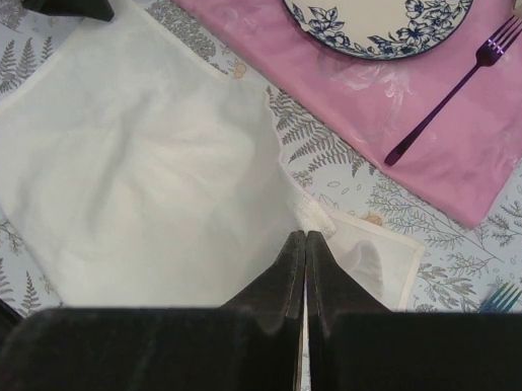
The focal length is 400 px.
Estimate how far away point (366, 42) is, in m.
0.418
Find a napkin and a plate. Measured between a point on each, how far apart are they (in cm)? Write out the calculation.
Napkin: at (140, 180), depth ≈ 39.7 cm
Plate: at (376, 1), depth ≈ 42.7 cm
Offset in the image plane ≈ 31.0 cm
Depth offset = 42.7 − 39.7 = 3.0 cm
Distance = √(offset in the image plane² + depth offset²) = √(31.0² + 3.0²) = 31.1 cm
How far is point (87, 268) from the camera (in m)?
0.384
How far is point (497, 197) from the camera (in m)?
0.418
